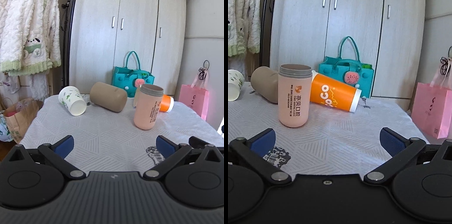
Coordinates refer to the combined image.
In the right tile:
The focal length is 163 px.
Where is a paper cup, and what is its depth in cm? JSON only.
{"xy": [231, 87], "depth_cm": 35.3}
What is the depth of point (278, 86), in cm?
27.6
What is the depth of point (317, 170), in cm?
20.2
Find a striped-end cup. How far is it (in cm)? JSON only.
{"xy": [336, 98], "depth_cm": 37.8}
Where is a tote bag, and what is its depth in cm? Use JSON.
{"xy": [347, 76], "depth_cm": 81.0}
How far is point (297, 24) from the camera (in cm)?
92.2
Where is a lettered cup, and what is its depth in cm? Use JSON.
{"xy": [293, 96], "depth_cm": 27.0}
